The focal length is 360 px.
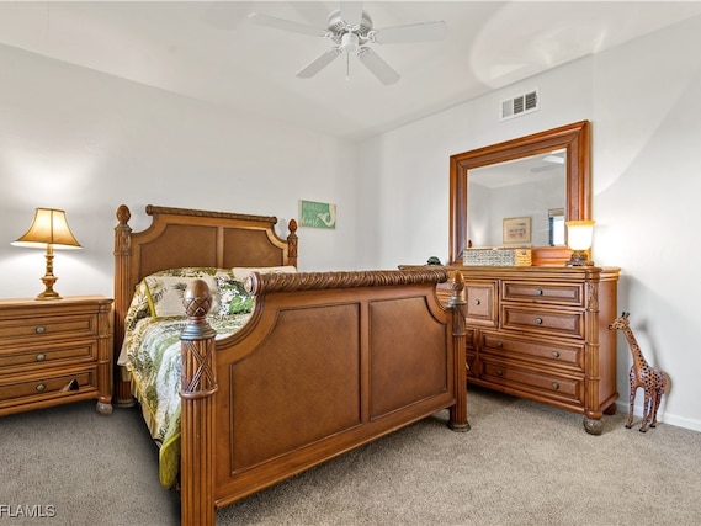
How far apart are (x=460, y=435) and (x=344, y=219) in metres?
3.02

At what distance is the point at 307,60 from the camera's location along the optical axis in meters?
2.93

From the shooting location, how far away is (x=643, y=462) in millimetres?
1911

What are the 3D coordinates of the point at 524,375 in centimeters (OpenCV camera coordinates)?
(127, 82, 261)

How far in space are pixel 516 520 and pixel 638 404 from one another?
1682 mm

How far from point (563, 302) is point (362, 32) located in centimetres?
217

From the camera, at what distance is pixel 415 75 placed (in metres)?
3.11

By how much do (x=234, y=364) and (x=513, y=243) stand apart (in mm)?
2648

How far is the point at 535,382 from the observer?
2.55 metres

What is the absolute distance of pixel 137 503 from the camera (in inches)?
66.3

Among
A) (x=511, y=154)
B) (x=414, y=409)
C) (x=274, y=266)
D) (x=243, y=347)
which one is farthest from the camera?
(x=274, y=266)

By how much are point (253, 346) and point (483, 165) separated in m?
2.87

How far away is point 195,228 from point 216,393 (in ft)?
7.90

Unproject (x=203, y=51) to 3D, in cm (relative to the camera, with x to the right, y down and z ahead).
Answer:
(-110, -160, 280)

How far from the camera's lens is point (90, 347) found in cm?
271

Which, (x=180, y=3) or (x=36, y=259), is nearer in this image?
(x=180, y=3)

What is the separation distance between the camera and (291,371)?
1.64m

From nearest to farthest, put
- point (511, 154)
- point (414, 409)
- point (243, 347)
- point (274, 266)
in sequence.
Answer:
point (243, 347) < point (414, 409) < point (511, 154) < point (274, 266)

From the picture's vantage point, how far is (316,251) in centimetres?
441

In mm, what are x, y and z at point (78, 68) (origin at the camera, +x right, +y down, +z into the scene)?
(-2202, -1579, 3050)

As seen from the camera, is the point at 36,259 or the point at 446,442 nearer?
the point at 446,442

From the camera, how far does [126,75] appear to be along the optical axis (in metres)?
3.20

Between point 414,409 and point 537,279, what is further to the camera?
point 537,279
